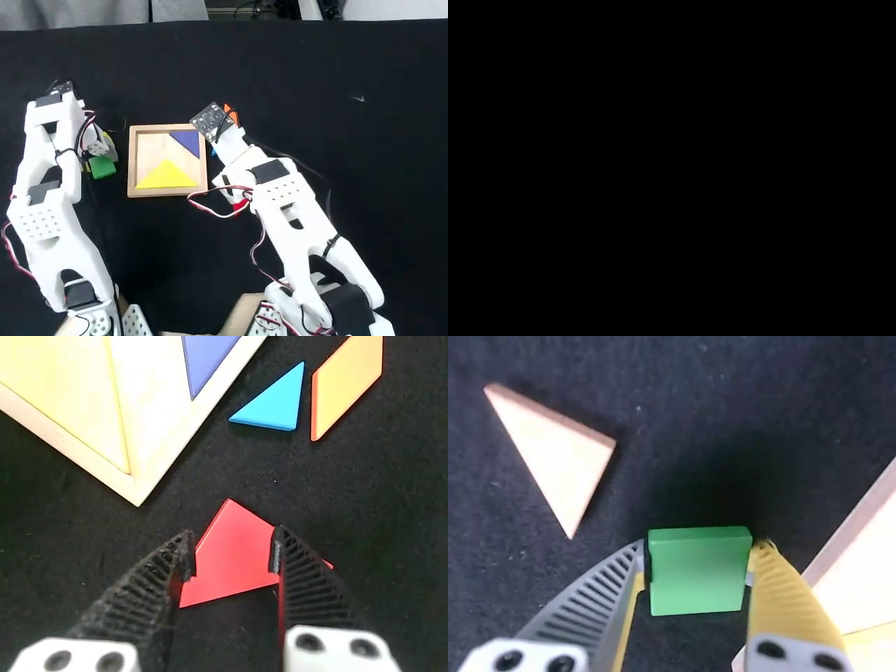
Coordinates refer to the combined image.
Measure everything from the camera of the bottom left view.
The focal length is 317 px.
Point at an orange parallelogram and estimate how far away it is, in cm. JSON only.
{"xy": [347, 381], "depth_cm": 16.4}
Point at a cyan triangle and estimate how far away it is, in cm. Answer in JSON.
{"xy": [274, 402], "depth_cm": 16.0}
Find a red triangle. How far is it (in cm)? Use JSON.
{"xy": [234, 554], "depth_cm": 16.5}
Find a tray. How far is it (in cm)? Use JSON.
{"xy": [150, 470], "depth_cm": 16.2}
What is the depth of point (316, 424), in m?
0.165
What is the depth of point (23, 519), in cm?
15.8
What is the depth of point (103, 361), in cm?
15.6
